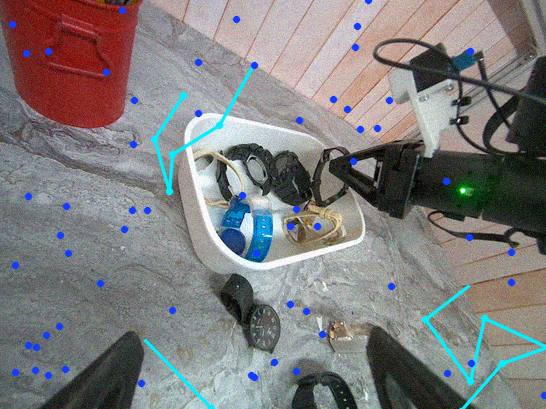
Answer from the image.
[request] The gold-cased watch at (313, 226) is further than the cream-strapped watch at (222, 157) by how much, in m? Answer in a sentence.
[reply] Along the optical axis, the gold-cased watch at (313, 226) is offset behind the cream-strapped watch at (222, 157) by 0.063 m.
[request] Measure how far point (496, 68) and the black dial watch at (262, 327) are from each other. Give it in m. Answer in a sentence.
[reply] From point (496, 68) to the black dial watch at (262, 327) it is 0.850 m.
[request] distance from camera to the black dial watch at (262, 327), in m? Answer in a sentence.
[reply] From where the picture was taken, the black dial watch at (262, 327) is about 0.227 m away.
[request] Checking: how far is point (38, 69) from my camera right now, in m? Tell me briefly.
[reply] Point (38, 69) is at a depth of 0.166 m.
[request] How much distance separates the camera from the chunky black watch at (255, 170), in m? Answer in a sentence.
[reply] The chunky black watch at (255, 170) has a depth from the camera of 0.306 m.
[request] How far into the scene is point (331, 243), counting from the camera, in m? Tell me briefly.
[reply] From the lens, point (331, 243) is about 0.308 m away.
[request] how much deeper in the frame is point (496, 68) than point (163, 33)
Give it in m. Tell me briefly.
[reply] Relative to point (163, 33), point (496, 68) is further back by 0.296 m.
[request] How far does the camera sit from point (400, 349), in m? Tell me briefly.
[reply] The camera is separated from point (400, 349) by 0.081 m.
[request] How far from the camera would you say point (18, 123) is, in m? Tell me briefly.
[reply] The distance between the lens and point (18, 123) is 0.183 m.
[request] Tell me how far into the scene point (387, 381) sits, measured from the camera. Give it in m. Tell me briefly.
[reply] The range from the camera to point (387, 381) is 0.084 m.
